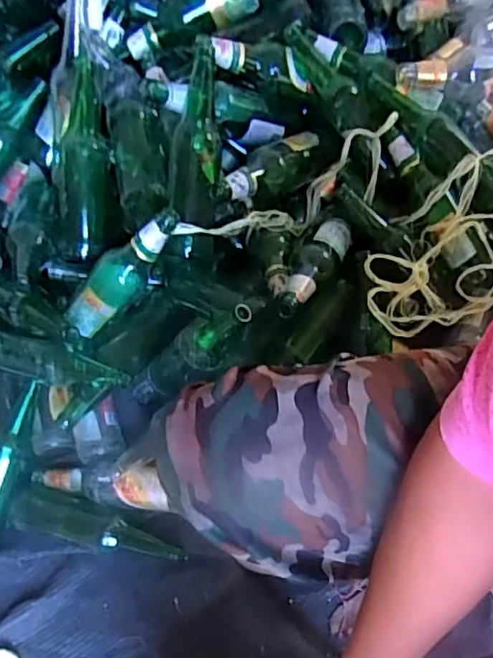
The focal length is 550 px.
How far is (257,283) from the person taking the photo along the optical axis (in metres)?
0.89

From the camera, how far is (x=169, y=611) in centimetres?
77.8

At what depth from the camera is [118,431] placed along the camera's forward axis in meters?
0.88

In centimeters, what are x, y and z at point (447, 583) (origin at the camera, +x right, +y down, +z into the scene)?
(13.3, 16.9, 32.2)

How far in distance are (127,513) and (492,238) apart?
713 millimetres

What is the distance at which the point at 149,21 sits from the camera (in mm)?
1026

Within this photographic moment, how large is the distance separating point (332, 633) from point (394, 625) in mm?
453

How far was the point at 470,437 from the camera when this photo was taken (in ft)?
0.96

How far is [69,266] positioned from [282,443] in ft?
2.22

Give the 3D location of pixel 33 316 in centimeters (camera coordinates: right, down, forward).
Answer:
(-29.4, 0.4, 87.5)

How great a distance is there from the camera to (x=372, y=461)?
36.3cm

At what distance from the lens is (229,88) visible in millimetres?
906

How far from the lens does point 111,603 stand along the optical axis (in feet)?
2.60

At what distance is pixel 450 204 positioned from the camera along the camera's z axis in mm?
845

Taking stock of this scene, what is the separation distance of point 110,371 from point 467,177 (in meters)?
0.58

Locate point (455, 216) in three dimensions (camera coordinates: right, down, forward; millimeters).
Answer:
(312, -151, 837)

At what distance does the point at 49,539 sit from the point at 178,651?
0.855 ft

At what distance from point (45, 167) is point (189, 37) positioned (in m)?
0.31
